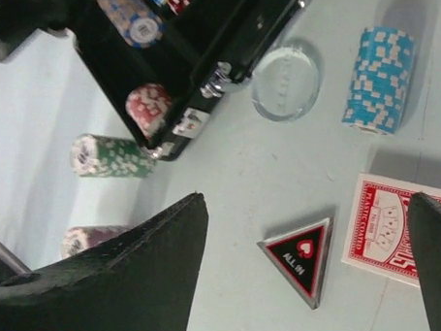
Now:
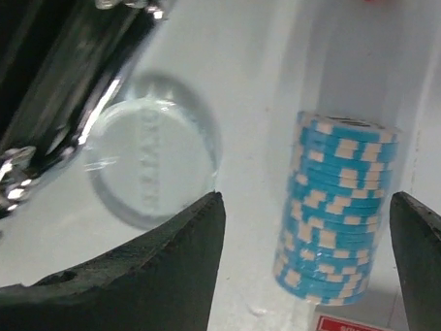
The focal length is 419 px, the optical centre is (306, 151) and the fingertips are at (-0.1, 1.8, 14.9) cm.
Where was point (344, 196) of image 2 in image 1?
[378, 61]
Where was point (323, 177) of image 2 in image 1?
[368, 52]
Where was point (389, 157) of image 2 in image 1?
[404, 45]
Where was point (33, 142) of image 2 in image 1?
[231, 62]
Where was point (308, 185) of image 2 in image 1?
[361, 60]
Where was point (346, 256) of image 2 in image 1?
[378, 96]
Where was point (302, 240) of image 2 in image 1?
[356, 89]
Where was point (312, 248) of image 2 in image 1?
[360, 92]
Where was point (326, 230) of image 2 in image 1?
[367, 80]
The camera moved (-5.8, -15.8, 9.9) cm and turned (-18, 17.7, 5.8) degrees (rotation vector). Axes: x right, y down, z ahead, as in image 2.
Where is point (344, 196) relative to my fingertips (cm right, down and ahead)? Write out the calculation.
Match in image 1: (378, 61)
Lens distortion: small
With the camera's turn undone = (378, 61) rotated by (18, -17.7, -5.8) degrees = (229, -94)
Parallax in y = -94 - 196 = -290 px
Pixels from centre = -94 - 151 = -245 px
Depth = (focal length * move down - pixels from centre * move ahead) / parallax = (419 * (-15.8) - (-245) * 9.9) / (-290) = (-6620.2 - (-2425.5)) / (-290) = -4194.7 / (-290) = 14.5 cm
Right of the camera = (x - centre x) * depth / focal length = (344 - 306) * 14.5 / 419 = 1.3 cm
Down from the camera = (y - centre y) * depth / focal length = (196 - 151) * 14.5 / 419 = 1.6 cm
From the fingertips = (right, down, depth) - fingertips = (1.3, 1.6, 14.5) - (-0.1, 1.8, 14.9) = (1.4, -0.2, -0.4) cm
Between the fingers? yes
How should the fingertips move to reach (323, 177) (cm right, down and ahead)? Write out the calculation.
Match in image 1: (368, 52)
Lens distortion: small
With the camera's turn undone = (368, 52) rotated by (18, -17.7, -5.8) degrees = (217, -106)
Parallax in y = -106 - 177 = -283 px
Pixels from centre = -106 - 151 = -257 px
Depth = (focal length * move down - pixels from centre * move ahead) / parallax = (419 * (-15.8) - (-257) * 9.9) / (-283) = (-6620.2 - (-2544.3)) / (-283) = -4075.9 / (-283) = 14.4 cm
Right of the camera = (x - centre x) * depth / focal length = (323 - 306) * 14.4 / 419 = 0.6 cm
Down from the camera = (y - centre y) * depth / focal length = (177 - 151) * 14.4 / 419 = 0.9 cm
From the fingertips = (right, down, depth) - fingertips = (0.6, 0.9, 14.4) - (-0.1, 1.8, 14.9) = (0.7, -0.9, -0.5) cm
Between the fingers? yes
